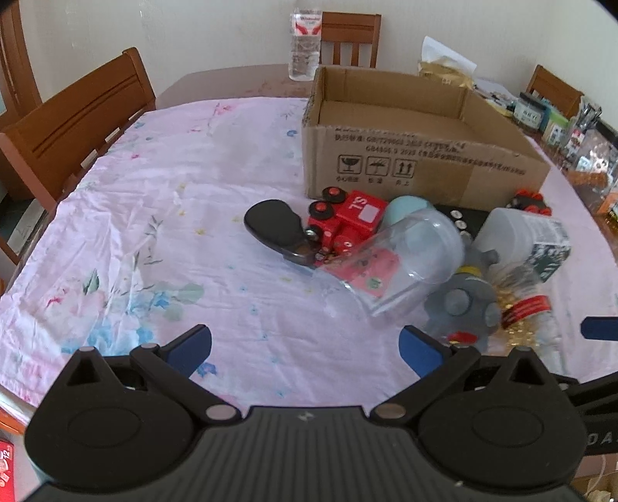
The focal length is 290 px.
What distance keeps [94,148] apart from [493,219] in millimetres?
625

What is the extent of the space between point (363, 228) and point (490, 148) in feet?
0.463

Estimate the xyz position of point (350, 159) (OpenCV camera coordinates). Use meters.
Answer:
(0.037, -0.083, 0.227)

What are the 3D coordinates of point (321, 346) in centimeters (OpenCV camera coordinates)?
(1.0, 5.6, 17.9)

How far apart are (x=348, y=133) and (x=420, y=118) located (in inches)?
9.98

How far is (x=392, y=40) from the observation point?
1.002 metres

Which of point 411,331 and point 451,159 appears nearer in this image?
point 411,331

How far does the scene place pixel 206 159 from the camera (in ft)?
1.004

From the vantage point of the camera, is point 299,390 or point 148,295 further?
point 148,295

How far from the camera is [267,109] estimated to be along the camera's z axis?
398mm

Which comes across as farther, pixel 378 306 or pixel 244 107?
pixel 244 107

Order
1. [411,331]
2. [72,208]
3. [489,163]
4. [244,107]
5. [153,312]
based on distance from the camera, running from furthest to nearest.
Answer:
[244,107] > [72,208] > [489,163] > [153,312] > [411,331]

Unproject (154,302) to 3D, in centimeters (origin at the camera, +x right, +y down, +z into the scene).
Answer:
(-11.3, 3.2, 19.3)

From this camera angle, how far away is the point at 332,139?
0.213 meters

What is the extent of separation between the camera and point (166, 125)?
0.383 metres

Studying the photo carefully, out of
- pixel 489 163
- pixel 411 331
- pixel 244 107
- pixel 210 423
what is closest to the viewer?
pixel 210 423

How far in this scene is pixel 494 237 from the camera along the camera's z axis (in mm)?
184

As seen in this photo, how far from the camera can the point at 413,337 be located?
120 mm

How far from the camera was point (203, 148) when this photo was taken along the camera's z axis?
325mm

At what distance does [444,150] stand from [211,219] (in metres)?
0.212

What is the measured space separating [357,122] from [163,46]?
1.324 m

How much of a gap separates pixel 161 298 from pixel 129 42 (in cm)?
156.4

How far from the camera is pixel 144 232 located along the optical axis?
0.770ft
